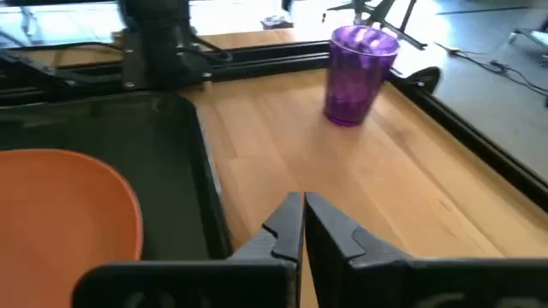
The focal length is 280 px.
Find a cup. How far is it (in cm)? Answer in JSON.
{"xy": [353, 56], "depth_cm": 34.1}
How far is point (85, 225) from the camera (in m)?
0.252
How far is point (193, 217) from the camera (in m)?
0.275
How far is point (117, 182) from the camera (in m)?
0.252
